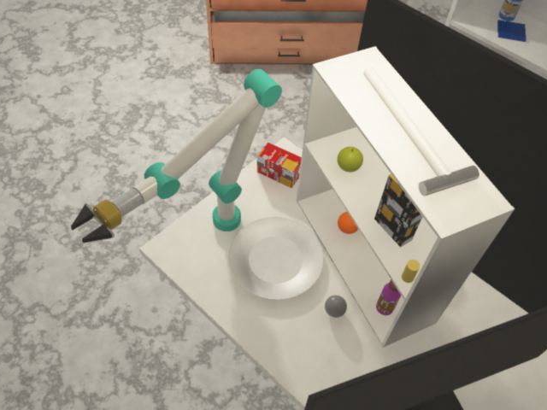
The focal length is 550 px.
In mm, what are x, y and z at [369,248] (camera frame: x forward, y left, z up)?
(1499, -260, -119)

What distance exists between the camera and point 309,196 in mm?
1588

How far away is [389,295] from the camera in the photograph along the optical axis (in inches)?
51.63

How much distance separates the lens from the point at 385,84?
112.4 cm

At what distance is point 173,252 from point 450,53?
939 millimetres

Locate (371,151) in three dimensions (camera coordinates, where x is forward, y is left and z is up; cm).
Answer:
(137.6, -24.3, 13.3)

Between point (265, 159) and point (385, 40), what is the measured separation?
1.719 ft

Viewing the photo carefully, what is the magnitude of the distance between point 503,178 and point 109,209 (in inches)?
45.40

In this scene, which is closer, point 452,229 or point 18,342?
point 452,229

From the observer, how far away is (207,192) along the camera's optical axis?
8.317 ft

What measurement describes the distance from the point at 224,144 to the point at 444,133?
1.731m

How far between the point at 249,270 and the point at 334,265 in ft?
0.747

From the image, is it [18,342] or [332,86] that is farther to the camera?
[18,342]

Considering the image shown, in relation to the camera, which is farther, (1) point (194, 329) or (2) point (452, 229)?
(1) point (194, 329)

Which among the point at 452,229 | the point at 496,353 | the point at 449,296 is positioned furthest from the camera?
the point at 449,296

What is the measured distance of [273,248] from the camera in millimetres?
1491

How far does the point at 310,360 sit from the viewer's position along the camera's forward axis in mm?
1321

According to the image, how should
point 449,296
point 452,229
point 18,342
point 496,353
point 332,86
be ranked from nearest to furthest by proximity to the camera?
point 452,229 → point 496,353 → point 332,86 → point 449,296 → point 18,342

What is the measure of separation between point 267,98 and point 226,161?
21.1 cm

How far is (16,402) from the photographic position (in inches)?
77.24

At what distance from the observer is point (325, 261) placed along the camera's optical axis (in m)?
1.479

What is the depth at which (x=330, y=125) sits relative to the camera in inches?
53.96

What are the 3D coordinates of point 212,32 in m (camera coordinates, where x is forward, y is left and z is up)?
(2.765, 0.306, 0.861)
